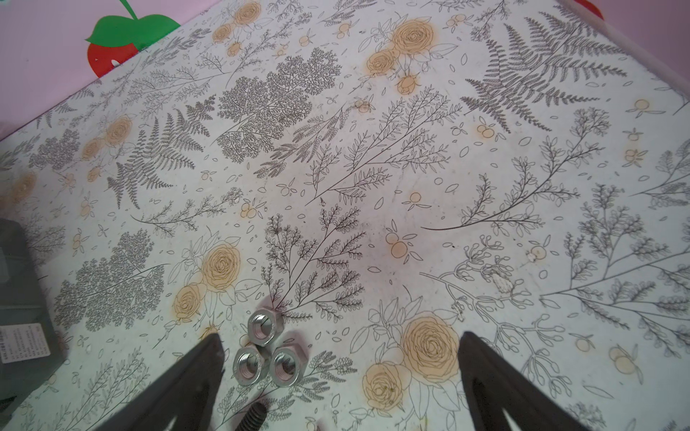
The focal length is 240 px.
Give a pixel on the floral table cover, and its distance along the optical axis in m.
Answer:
(372,187), 0.211 m

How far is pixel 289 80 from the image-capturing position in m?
0.268

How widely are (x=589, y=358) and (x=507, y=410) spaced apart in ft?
0.441

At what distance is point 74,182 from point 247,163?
0.239m

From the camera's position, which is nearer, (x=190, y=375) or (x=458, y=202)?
(x=190, y=375)

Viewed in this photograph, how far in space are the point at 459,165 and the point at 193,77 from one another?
32.9 cm

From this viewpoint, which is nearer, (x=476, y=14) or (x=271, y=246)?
(x=271, y=246)

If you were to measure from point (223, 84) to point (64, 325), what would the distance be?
28.7 cm

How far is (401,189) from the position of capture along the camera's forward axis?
0.671ft

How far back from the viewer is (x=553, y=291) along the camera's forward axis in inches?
6.35

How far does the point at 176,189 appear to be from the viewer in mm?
259

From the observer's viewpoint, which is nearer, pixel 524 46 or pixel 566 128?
pixel 566 128

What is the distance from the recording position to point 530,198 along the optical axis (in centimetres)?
18.1

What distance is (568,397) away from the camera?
0.475 ft

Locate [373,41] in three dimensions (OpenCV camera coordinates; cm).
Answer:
(3.6, -16.9, 25.8)

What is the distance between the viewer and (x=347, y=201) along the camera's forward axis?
21.3cm

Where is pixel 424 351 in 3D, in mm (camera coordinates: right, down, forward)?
(58, 91, 168)

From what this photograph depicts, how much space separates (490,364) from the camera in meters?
0.076
